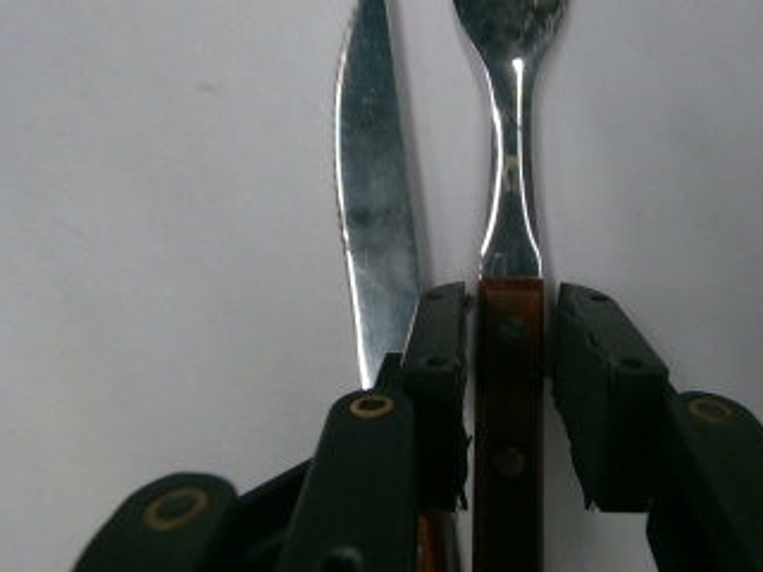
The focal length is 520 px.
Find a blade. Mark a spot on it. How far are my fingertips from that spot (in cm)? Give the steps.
Where the fingertips would meet: at (500, 326), depth ≈ 11.2 cm
Blade: at (373, 201), depth ≈ 10.3 cm
Forward = object depth - fingertip depth = 10.3 - 11.2 = -0.9 cm
Right of the fingertips ≈ -2.6 cm
Down from the fingertips ≈ -2.5 cm
Straight-line distance = √(forward² + right² + down²) = √((-0.9)² + (-2.6)² + (-2.5)²) = 3.7 cm
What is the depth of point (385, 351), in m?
0.106
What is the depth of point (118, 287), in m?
0.106
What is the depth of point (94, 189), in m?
0.104
